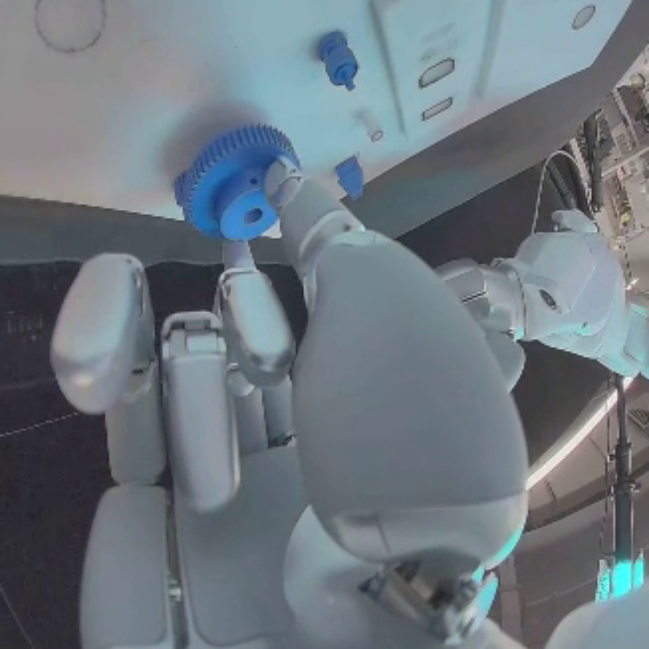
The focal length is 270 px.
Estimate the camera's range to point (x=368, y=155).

20.0 cm.

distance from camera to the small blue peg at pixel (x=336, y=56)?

8.7 cm.

